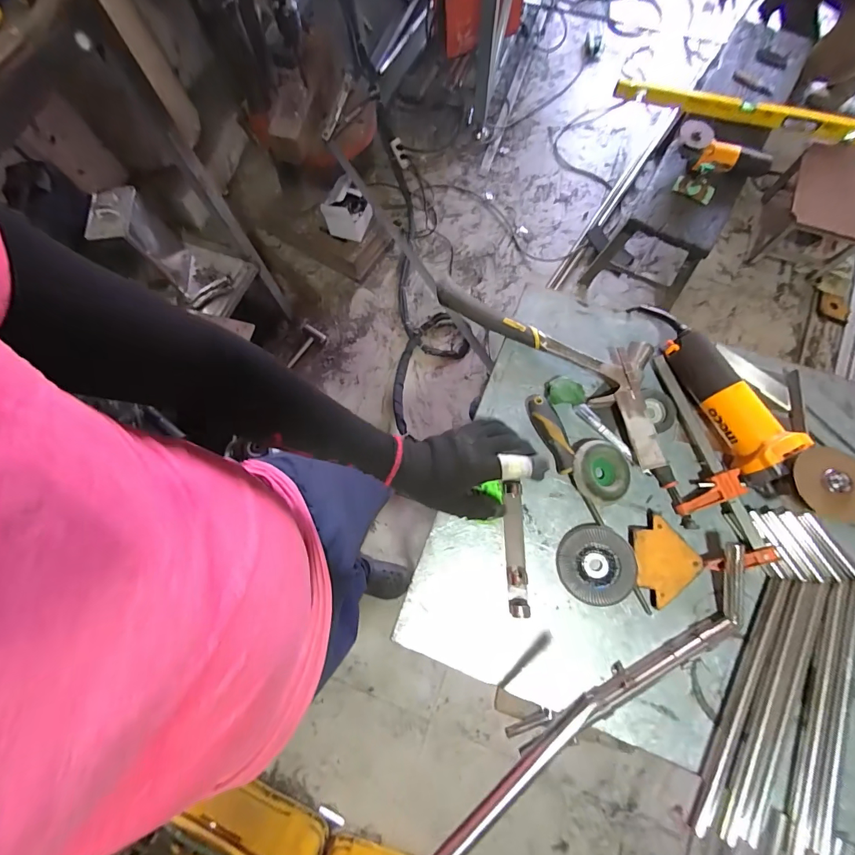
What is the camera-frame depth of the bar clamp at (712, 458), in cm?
52.9
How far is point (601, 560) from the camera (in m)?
0.51
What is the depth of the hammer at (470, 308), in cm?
58.9
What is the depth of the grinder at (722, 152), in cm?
118.1
